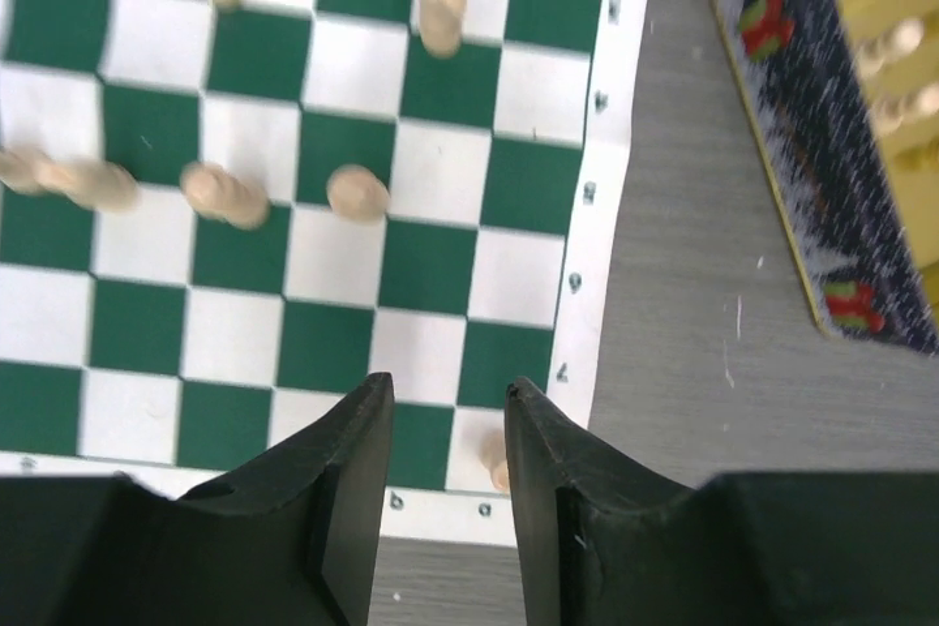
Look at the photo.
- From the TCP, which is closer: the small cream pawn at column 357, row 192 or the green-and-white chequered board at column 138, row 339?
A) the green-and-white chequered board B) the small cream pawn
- B
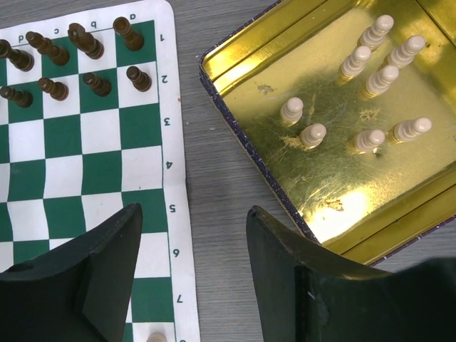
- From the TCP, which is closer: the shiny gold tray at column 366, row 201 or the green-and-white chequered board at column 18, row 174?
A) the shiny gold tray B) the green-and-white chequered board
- A
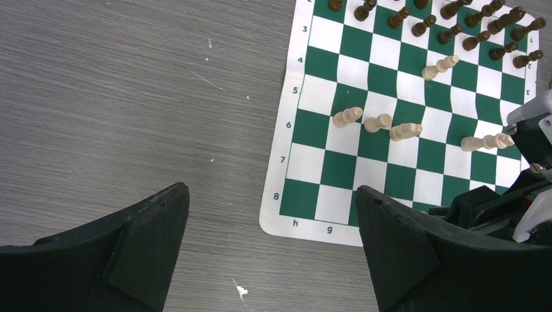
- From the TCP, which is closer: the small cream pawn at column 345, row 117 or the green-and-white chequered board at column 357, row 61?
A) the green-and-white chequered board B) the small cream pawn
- B
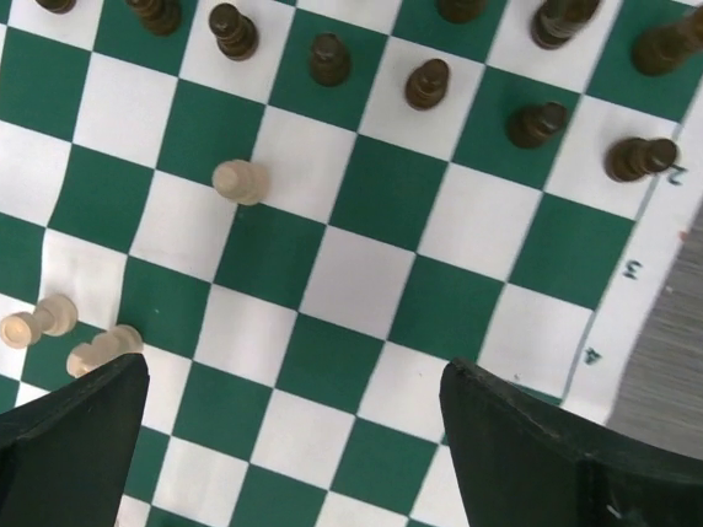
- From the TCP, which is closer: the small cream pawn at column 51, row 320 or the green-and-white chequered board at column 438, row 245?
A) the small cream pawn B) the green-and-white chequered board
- B
